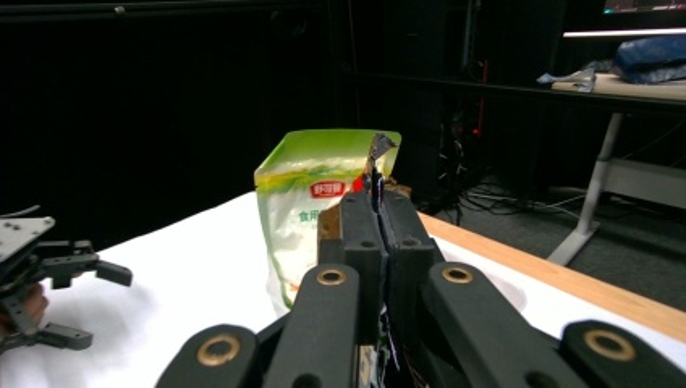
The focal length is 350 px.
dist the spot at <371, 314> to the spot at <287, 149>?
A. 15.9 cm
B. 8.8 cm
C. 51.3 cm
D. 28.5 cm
D. 28.5 cm
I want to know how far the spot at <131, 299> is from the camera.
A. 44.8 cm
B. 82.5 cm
A. 44.8 cm
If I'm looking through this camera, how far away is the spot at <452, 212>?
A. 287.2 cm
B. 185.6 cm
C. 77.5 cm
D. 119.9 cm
B. 185.6 cm
